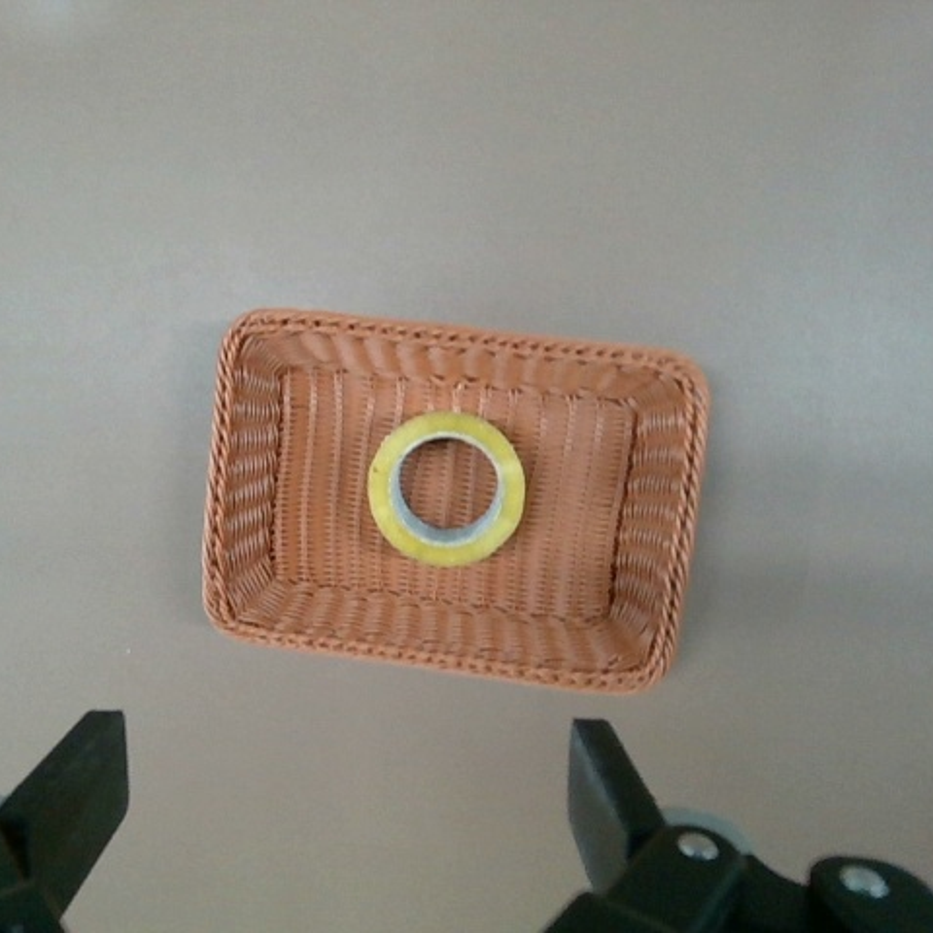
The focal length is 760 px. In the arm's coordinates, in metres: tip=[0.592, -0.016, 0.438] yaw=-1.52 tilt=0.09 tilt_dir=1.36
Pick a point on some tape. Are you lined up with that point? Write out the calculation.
Tape: pixel (436, 545)
Going straight down, the gripper lands at: (434, 518)
Error right in the picture ≈ 0.003 m
Error up in the picture ≈ -0.014 m
Picture right, in the arm's axes = (cos(yaw), sin(yaw)) = (cos(-1.52), sin(-1.52)) = (0.051, -0.999)
Picture up, in the arm's axes = (-sin(yaw), cos(yaw)) = (0.999, 0.051)
Move = error right · picture right + error up · picture up = 0.003 · (0.051, -0.999) + (-0.014) · (0.999, 0.051) = (-0.014, -0.004) m
Target = tip + move = (0.592, -0.016) + (-0.014, -0.004) = (0.578, -0.020) m
Distance to move = √((-0.014)² + (-0.004)²) = 0.015 m
Lined up (within 0.02 m)? 0.015 < 0.02, so yes
